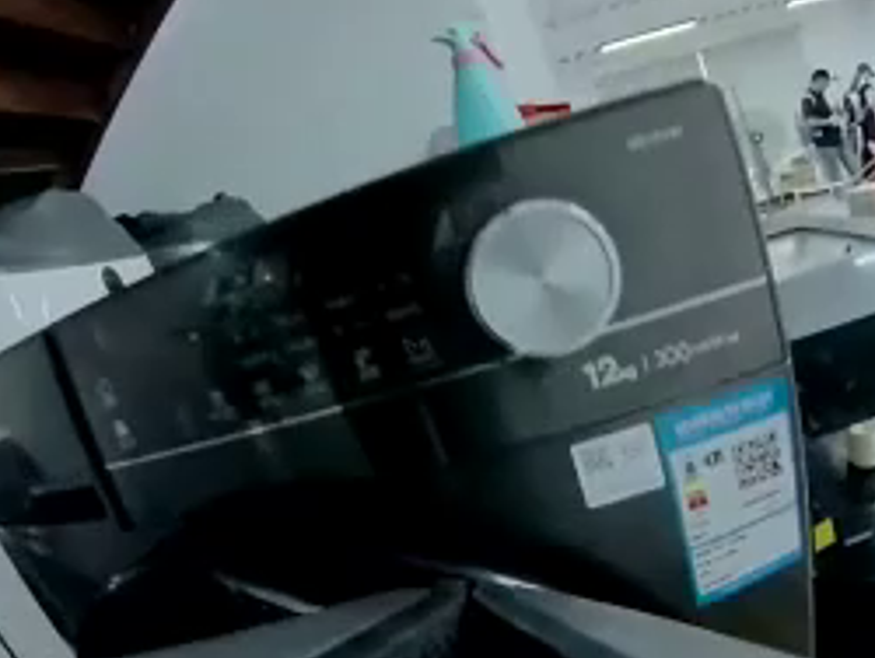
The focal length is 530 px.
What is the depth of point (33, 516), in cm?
31.2
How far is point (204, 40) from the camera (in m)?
1.546
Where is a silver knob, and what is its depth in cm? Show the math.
Pixel: (544, 274)
Endpoints: (489, 221), (600, 332)
Apparent size = √((600 − 489)² + (332 − 221)²) = 157 px
Physical size ≈ 6.5 cm
Distance from the camera = focal length × physical size / apparent size = 530 × 6.5 / 157 = 21.9 cm
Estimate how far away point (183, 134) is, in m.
1.628
